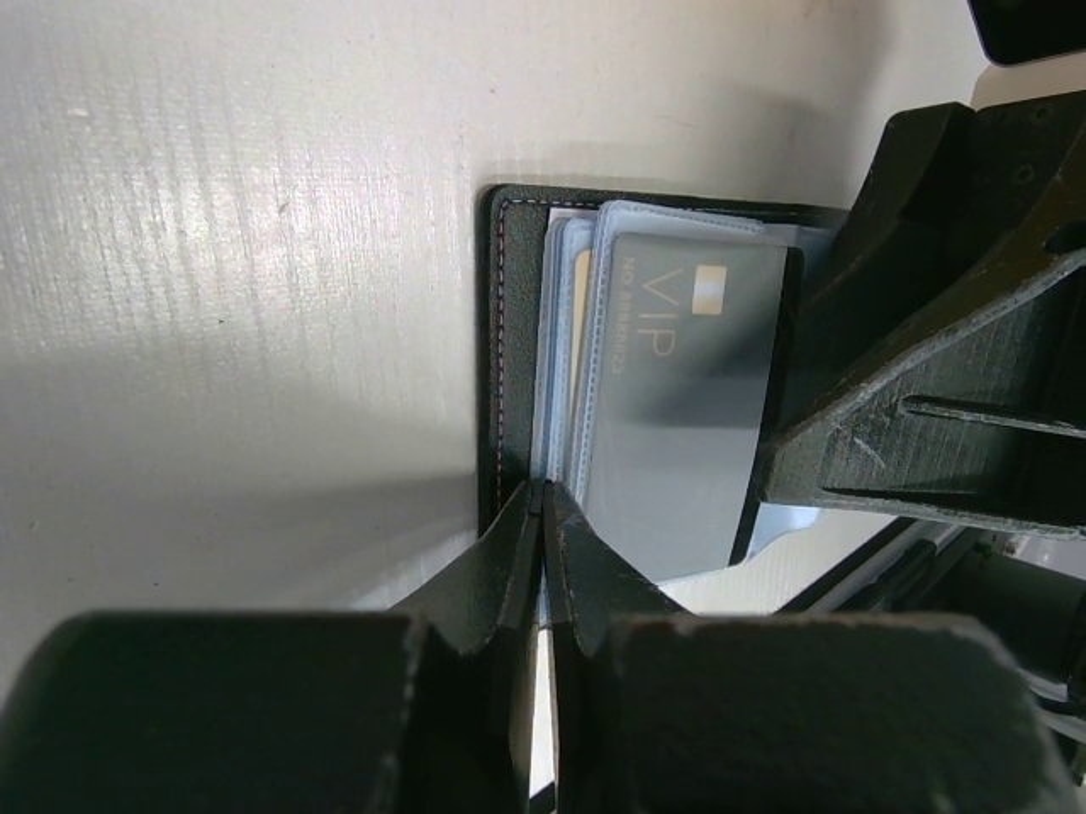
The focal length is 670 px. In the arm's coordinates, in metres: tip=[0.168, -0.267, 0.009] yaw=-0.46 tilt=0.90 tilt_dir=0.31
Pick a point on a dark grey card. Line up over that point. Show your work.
Dark grey card: pixel (691, 304)
Where the gripper would land: (529, 490)
Error right in the image ≈ 0.033 m
Error up in the image ≈ 0.041 m
Image right, in the arm's axes = (cos(yaw), sin(yaw)) = (cos(-0.46), sin(-0.46)) = (0.896, -0.444)
Image up, in the arm's axes = (-sin(yaw), cos(yaw)) = (0.444, 0.896)
Move = error right · image right + error up · image up = 0.033 · (0.896, -0.444) + 0.041 · (0.444, 0.896) = (0.048, 0.022) m
Goal = tip + move = (0.168, -0.267) + (0.048, 0.022) = (0.216, -0.245) m
Length of the move = √(0.048² + 0.022²) = 0.053 m
Lined up before the move (within 0.02 m)? 0.053 ≥ 0.02, so no
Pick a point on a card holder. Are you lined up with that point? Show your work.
Card holder: pixel (515, 211)
Where the gripper would land: (529, 490)
Error right in the image ≈ -0.006 m
Error up in the image ≈ 0.061 m
Image right, in the arm's axes = (cos(yaw), sin(yaw)) = (cos(-0.46), sin(-0.46)) = (0.896, -0.444)
Image up, in the arm's axes = (-sin(yaw), cos(yaw)) = (0.444, 0.896)
Move = error right · image right + error up · image up = -0.006 · (0.896, -0.444) + 0.061 · (0.444, 0.896) = (0.022, 0.057) m
Goal = tip + move = (0.168, -0.267) + (0.022, 0.057) = (0.190, -0.210) m
Length of the move = √(0.022² + 0.057²) = 0.061 m
Lined up (within 0.02 m)? 0.061 ≥ 0.02, so no
